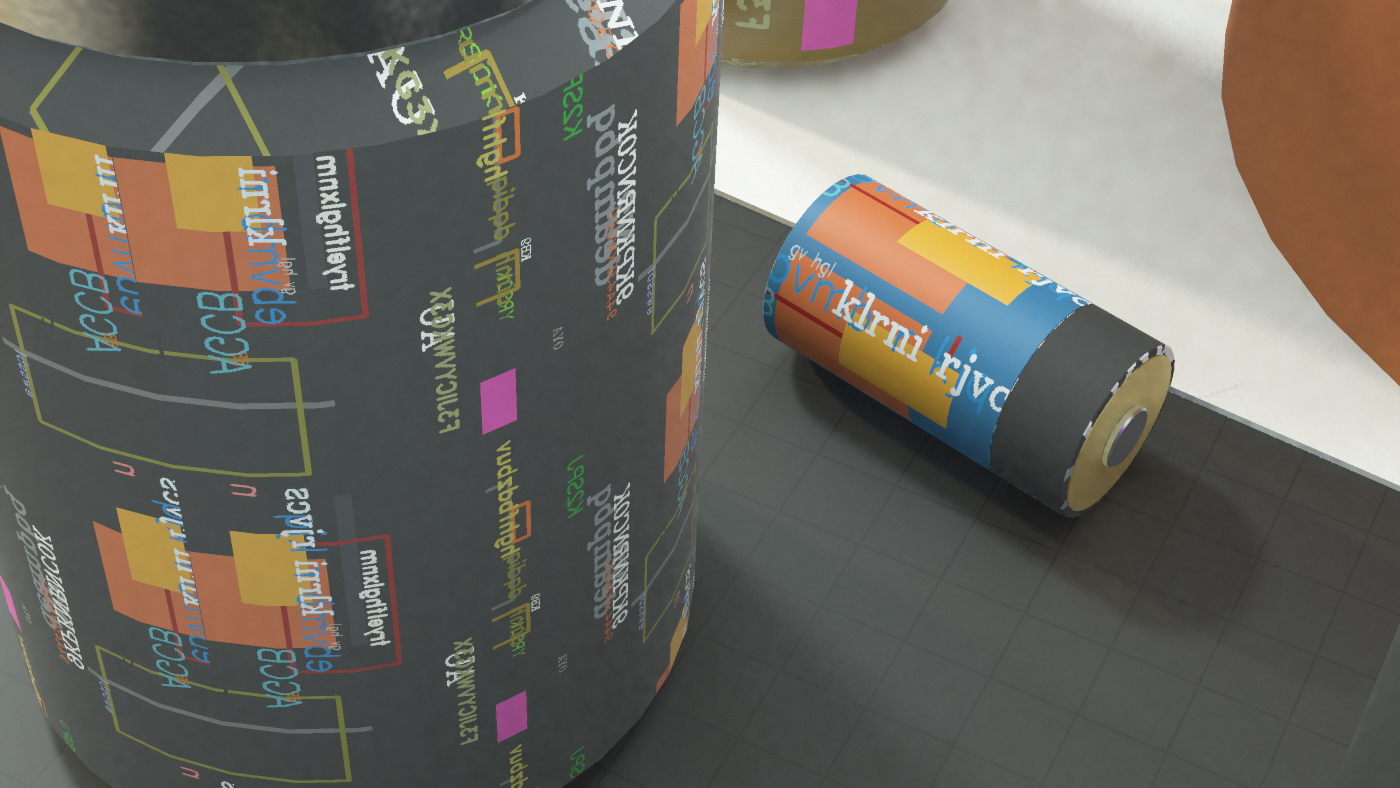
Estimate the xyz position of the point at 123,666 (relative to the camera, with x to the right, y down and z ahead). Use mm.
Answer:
(-61, 29, 246)

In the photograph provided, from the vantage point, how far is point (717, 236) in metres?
0.347

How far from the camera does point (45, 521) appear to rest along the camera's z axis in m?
0.235

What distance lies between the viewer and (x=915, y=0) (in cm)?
36.6

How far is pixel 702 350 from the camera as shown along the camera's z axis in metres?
0.256

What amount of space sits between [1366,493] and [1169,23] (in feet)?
0.336

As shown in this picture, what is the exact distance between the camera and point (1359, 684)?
293mm

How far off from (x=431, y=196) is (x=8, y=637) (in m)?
0.123

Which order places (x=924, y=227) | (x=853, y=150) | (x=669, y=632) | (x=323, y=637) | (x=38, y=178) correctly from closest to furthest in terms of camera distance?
(x=38, y=178), (x=323, y=637), (x=669, y=632), (x=924, y=227), (x=853, y=150)

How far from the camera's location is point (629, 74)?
20.4cm

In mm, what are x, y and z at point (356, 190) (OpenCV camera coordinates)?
(-29, -17, 194)

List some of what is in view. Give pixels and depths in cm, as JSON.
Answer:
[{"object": "battery", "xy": [967, 343], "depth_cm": 30.1}]

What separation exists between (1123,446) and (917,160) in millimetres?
73

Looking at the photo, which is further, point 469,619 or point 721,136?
point 721,136

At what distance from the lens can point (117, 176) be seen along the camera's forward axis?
19.2cm

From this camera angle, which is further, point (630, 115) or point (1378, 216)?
point (1378, 216)

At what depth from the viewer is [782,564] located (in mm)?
304
